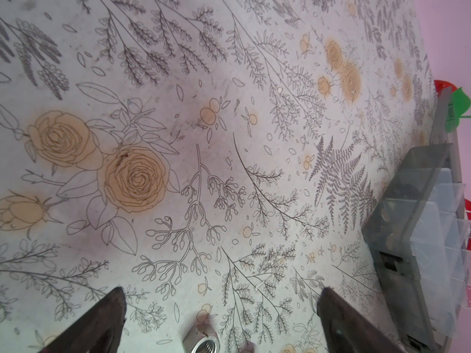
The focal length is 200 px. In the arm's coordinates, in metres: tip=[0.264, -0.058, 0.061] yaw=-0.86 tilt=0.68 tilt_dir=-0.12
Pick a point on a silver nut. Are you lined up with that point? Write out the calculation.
Silver nut: pixel (200, 341)
Where the gripper would land if lowered straight down: (181, 259)
Error right in the picture ≈ 0.010 m
Error up in the picture ≈ -0.053 m
Picture right, in the arm's axes = (cos(yaw), sin(yaw)) = (cos(-0.86), sin(-0.86)) = (0.652, -0.758)
Picture up, in the arm's axes = (-sin(yaw), cos(yaw)) = (0.758, 0.652)
Move = error right · picture right + error up · picture up = 0.010 · (0.652, -0.758) + (-0.053) · (0.758, 0.652) = (-0.034, -0.042) m
Goal = tip + move = (0.264, -0.058) + (-0.034, -0.042) = (0.230, -0.100) m
Length of the move = √((-0.034)² + (-0.042)²) = 0.054 m
Lined up (within 0.02 m)? 0.054 ≥ 0.02, so no
